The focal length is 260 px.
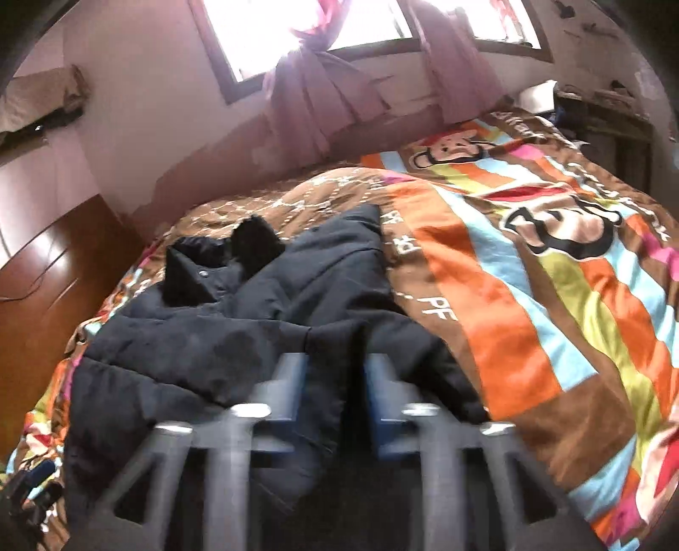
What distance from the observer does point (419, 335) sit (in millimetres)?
155

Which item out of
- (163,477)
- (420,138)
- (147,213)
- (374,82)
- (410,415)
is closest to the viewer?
(163,477)

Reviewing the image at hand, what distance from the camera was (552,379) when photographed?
13.9cm

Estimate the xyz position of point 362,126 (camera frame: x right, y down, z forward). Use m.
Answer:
(0.114, -0.710, 0.926)

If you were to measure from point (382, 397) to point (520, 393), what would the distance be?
135mm

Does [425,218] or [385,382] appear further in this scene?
[425,218]

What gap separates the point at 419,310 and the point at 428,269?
57 mm

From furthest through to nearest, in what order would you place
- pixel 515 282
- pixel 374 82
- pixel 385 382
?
pixel 374 82 > pixel 515 282 > pixel 385 382

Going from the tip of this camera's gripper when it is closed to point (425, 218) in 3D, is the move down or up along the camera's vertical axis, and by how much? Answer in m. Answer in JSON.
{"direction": "up", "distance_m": 0.137}

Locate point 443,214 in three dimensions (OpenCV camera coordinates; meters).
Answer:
(0.144, -0.107, 0.314)

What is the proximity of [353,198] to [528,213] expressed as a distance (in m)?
0.320

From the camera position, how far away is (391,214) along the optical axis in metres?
0.364

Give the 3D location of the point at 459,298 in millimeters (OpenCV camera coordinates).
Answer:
(111, 3, 215)

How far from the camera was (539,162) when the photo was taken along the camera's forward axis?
51.1cm

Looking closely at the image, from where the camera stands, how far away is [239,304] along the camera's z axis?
0.261 meters

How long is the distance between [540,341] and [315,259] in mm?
220

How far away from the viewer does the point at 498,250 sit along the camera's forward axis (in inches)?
10.44

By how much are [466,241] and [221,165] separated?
1.155m

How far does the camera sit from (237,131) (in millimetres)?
941

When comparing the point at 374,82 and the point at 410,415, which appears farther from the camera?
the point at 374,82

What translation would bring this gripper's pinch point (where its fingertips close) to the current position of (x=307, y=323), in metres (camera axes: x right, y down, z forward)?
(-0.023, -0.015, 0.067)

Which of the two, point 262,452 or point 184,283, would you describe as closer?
point 262,452

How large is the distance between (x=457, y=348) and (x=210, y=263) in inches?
16.75

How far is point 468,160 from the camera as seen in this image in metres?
0.697

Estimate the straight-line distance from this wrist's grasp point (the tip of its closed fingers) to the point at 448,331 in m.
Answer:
0.108

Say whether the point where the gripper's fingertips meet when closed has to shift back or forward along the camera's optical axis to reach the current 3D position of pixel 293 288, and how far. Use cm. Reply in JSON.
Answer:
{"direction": "forward", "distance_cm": 10.6}

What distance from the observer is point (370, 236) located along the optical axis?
0.254 metres
